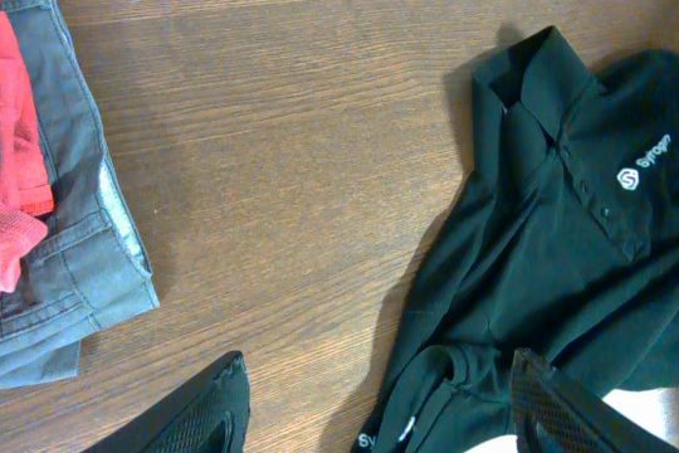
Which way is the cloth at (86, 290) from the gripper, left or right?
Left
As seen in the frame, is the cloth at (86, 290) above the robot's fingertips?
Yes
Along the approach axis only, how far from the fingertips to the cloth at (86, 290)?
12.4 cm
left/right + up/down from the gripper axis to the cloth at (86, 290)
Left by 17.2 cm, down by 6.4 cm
